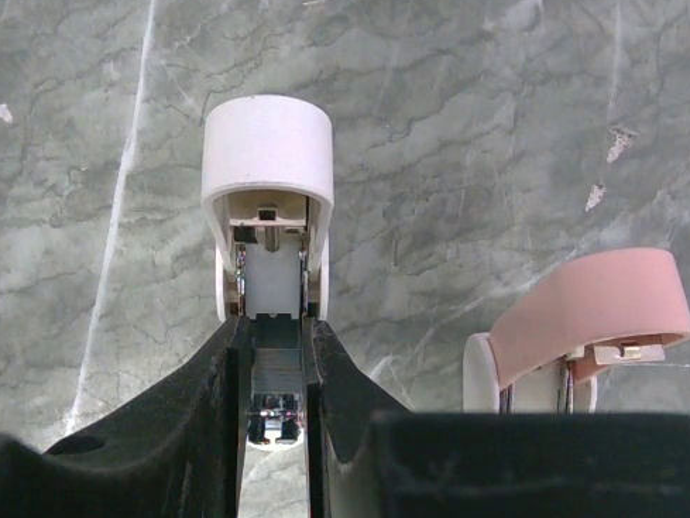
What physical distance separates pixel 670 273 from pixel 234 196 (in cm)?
7.8

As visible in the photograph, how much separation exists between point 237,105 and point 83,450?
0.182 ft

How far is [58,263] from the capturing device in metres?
0.16

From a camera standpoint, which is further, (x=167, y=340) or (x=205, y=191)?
(x=167, y=340)

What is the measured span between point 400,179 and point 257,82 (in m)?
0.05

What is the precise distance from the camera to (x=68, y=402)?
0.17 m

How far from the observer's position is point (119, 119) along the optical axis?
0.16 metres

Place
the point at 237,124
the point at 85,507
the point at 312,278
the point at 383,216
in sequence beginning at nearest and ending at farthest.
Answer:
the point at 85,507, the point at 237,124, the point at 312,278, the point at 383,216

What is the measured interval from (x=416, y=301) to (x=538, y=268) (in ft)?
0.12

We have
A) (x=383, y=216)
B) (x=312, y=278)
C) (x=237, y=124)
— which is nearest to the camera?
(x=237, y=124)

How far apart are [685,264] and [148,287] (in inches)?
6.02

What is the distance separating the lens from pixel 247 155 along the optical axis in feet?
0.31

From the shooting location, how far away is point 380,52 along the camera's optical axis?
0.530 ft

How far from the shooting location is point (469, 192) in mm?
171

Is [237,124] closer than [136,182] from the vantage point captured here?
Yes

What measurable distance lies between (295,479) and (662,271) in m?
0.12

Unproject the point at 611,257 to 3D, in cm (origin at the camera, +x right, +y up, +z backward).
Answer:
(4.7, 0.0, -11.2)

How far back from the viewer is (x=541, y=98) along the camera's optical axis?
0.17 metres

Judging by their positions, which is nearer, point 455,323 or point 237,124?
point 237,124

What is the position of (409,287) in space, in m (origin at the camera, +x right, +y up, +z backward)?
(0.018, -0.008, -0.175)

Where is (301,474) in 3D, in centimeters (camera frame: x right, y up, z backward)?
(-1.3, -6.5, -18.4)

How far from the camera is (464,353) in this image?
176 millimetres

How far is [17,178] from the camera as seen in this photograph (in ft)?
0.52
